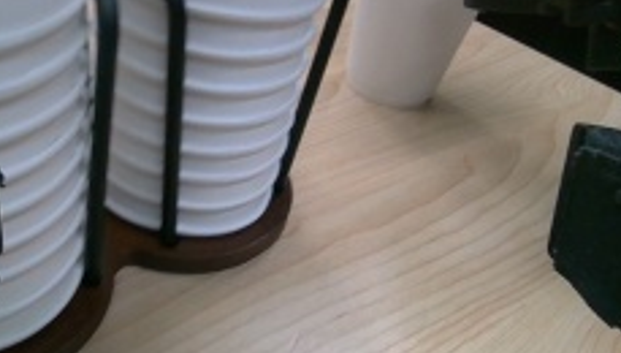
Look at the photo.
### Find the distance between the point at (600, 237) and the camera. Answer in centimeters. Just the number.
9.2

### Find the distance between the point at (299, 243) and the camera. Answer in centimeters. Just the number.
27.8

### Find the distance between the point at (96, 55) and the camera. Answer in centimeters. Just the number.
16.2

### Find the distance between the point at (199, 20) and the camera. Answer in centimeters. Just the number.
18.7

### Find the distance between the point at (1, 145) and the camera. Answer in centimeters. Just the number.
13.9

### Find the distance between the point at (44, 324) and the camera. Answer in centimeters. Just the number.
19.3

